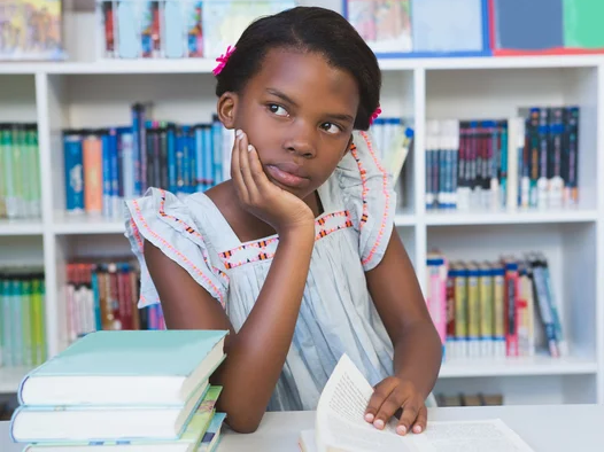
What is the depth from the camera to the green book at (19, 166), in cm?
222.1
